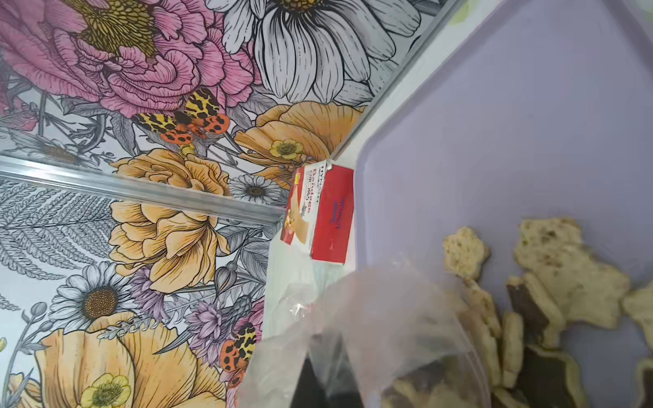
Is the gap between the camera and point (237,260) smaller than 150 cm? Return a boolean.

True

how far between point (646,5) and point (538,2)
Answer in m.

0.058 m

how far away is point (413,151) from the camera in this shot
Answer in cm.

24.6 cm

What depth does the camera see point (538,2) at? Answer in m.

0.164 m

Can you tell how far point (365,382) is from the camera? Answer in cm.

7.3 cm

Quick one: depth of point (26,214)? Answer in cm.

52.4 cm

